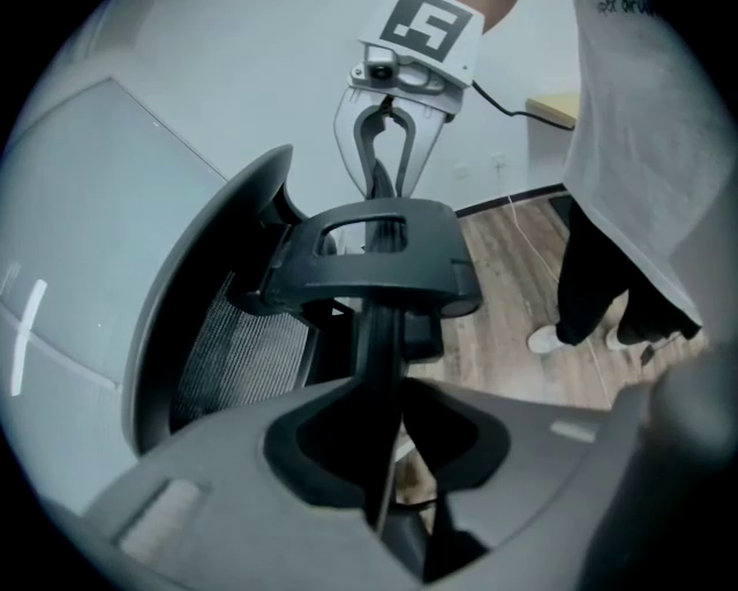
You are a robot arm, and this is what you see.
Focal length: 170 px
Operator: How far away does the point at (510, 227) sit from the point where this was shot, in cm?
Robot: 106.5
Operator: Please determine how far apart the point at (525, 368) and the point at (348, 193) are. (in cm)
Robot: 159.3
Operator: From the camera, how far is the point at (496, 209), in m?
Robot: 1.178
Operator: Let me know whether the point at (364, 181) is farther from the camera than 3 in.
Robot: yep
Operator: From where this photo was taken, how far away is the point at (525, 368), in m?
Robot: 0.728
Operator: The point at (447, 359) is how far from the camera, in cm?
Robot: 98.7
